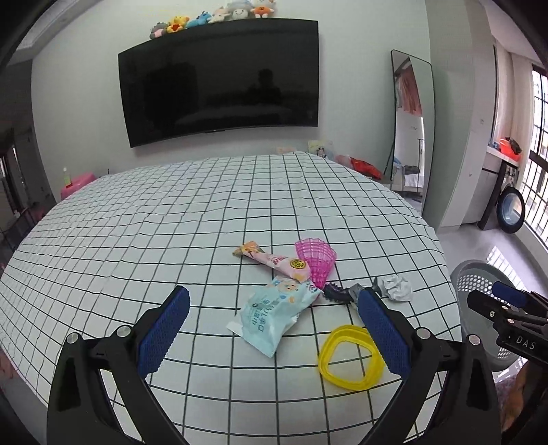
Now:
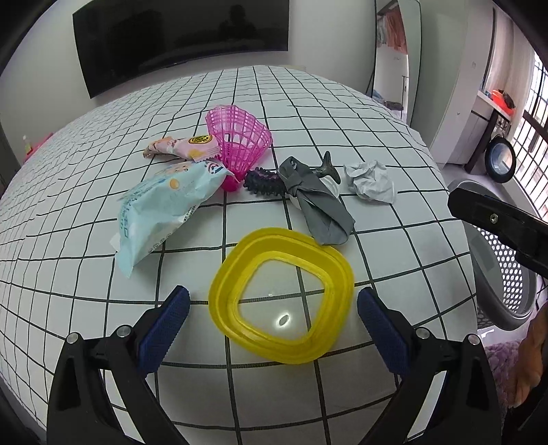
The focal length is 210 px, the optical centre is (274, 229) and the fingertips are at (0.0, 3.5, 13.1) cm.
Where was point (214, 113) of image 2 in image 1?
[304, 243]
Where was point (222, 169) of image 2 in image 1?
[317, 289]
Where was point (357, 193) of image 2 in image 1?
[389, 297]
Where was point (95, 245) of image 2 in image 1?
[208, 326]
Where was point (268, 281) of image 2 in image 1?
[342, 352]
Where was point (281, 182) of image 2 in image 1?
[349, 297]
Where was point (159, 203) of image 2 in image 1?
[283, 311]
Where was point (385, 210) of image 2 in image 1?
[405, 305]
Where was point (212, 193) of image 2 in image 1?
[310, 303]
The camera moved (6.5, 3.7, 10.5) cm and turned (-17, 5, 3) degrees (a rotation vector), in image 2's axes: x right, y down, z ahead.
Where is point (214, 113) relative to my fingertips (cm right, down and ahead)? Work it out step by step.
Match in image 1: (304, 243)
Lens distortion: too large to triangulate
Estimated depth ≈ 15.7 cm
Right of the camera ≈ -5.1 cm
Down from the camera ≈ -10.0 cm
Offset = (right, down, depth) - fingertips = (-5.1, -10.0, 15.7) - (0.0, 3.5, 13.1) = (-5.1, -13.5, 2.6) cm
Is that point where the fingertips would close? no
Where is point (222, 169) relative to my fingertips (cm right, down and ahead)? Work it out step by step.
Match in image 1: (317, 289)
Lens distortion: small
Without the rotation = (317, 289) rotated by (17, -5, -3) degrees = (298, 223)
Shift in x = 298 - 222 = 76 px
Pixels from centre = 298 - 274 = 24 px
Depth = (focal length × move right - pixels from centre × move ahead) / shift = (210 × 6.5 - 24 × 10.5) / 76 = (1365 - 252) / 76 = 1113 / 76 = 14.6 cm
Right of the camera ≈ -3.8 cm
Down from the camera ≈ -4.4 cm
Offset = (right, down, depth) - fingertips = (-3.8, -4.4, 14.6) - (0.0, 3.5, 13.1) = (-3.8, -7.9, 1.5) cm
Is that point where the fingertips would close? no
